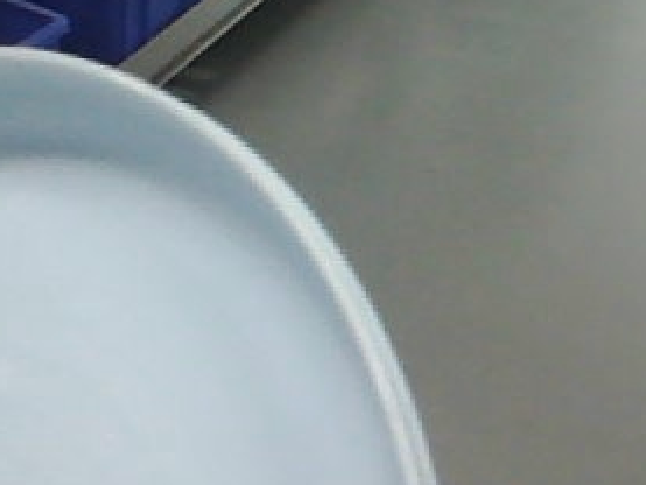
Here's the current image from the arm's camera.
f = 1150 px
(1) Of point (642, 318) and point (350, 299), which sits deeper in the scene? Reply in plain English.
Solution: Point (642, 318) is further.
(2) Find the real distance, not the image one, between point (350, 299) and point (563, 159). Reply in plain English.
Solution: Estimated: 6.6 ft.
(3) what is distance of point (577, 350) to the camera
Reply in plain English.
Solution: Depth: 5.4 ft.
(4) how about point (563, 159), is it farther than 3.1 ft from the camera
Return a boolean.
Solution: true
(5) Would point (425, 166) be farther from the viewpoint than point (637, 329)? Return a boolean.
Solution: true
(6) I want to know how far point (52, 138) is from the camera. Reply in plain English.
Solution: Approximately 0.6 ft.
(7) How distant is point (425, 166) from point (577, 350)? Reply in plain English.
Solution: Around 1.9 ft, point to point.
